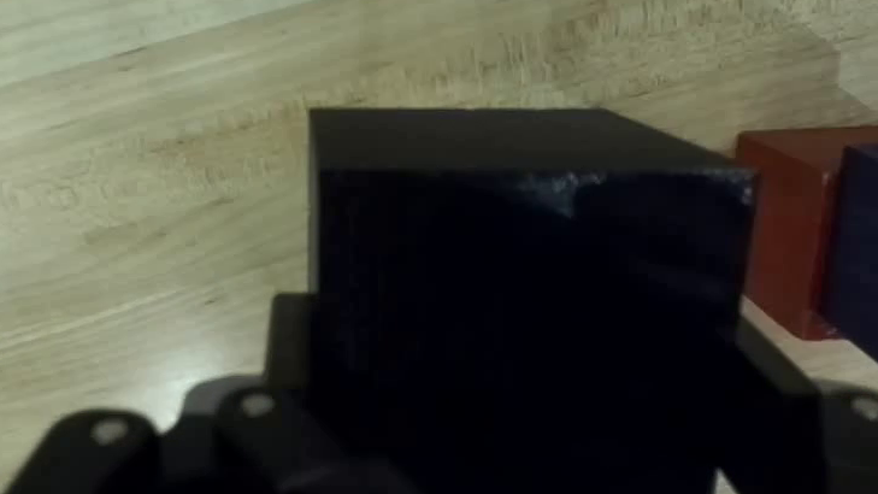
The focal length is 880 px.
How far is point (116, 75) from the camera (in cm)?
27.3
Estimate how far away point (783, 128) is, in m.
0.28
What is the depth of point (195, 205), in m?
0.29
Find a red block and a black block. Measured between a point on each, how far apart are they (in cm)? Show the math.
Red block: at (782, 227), depth ≈ 25.6 cm
Black block: at (532, 257), depth ≈ 13.5 cm
Difference across the image ≈ 9.9 cm
Depth difference = 25.6 − 13.5 = 12.1 cm
Distance = √(difference across the image² + depth difference²) = √(9.9² + 12.1²) = 15.6 cm
